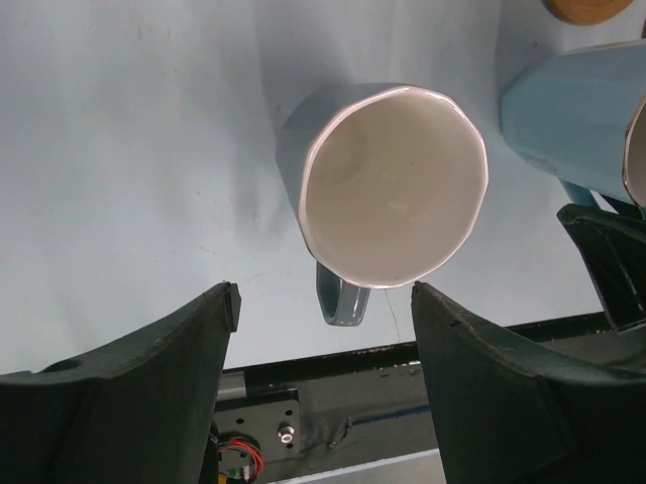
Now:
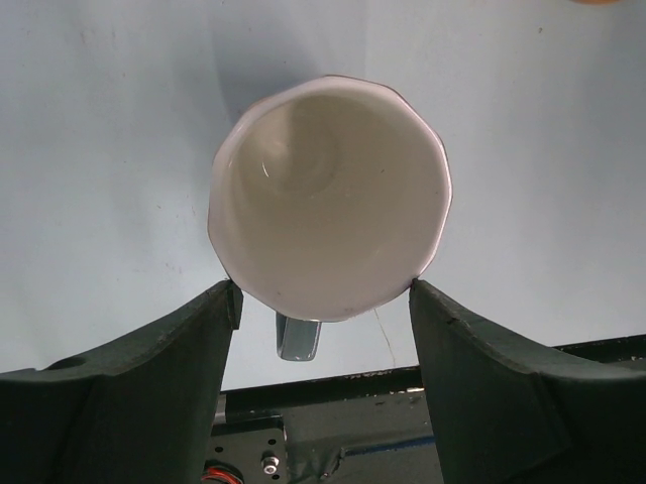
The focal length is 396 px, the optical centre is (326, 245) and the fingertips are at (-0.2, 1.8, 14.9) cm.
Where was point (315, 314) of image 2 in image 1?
[370, 281]
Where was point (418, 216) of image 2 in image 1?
[454, 201]
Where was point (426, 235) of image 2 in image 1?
[463, 217]
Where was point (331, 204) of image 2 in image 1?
[360, 192]
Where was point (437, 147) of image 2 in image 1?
[479, 142]
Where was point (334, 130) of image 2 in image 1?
[362, 126]
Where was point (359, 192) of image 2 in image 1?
[388, 181]
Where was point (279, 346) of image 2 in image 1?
[329, 311]
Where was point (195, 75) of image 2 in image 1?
[240, 73]
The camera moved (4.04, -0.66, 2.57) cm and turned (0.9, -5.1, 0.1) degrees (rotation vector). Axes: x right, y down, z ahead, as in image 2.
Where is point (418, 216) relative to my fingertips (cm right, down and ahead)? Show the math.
Same point in image 1: (454, 201)
Lens distortion: small
With the camera's turn undone = (454, 201) rotated by (-0.9, 5.1, -0.1) degrees = (494, 206)
Disparity in x = 494 - 418 = 76 px
Pixels from centre = 494 - 326 = 168 px
Depth = (focal length * move right - pixels from centre * move ahead) / disparity = (396 * 4.04 - 168 * 2.57) / 76 = (1599.84 - 431.76) / 76 = 1168.08 / 76 = 15.4 cm
Right of the camera = (x - centre x) * depth / focal length = (418 - 326) * 15.4 / 396 = 3.6 cm
Down from the camera = (y - centre y) * depth / focal length = (216 - 245) * 15.4 / 396 = -1.1 cm
Offset = (right, down, depth) - fingertips = (3.6, -1.1, 15.4) - (-0.2, 1.8, 14.9) = (3.8, -2.9, 0.5) cm
Would closing now pinch that exact spot? no
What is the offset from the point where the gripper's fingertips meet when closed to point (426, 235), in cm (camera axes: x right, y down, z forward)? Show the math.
Same point in image 1: (463, 217)
Lens distortion: small
With the camera's turn undone = (463, 217) rotated by (-0.9, 5.1, -0.1) degrees = (504, 222)
Disparity in x = 504 - 426 = 78 px
Pixels from centre = 504 - 326 = 178 px
Depth = (focal length * move right - pixels from centre * move ahead) / disparity = (396 * 4.04 - 178 * 2.57) / 78 = (1599.84 - 457.46) / 78 = 1142.38 / 78 = 14.6 cm
Right of the camera = (x - centre x) * depth / focal length = (426 - 326) * 14.6 / 396 = 3.7 cm
Down from the camera = (y - centre y) * depth / focal length = (235 - 245) * 14.6 / 396 = -0.4 cm
Offset = (right, down, depth) - fingertips = (3.7, -0.4, 14.6) - (-0.2, 1.8, 14.9) = (3.9, -2.2, -0.3) cm
Would closing now pinch that exact spot? maybe
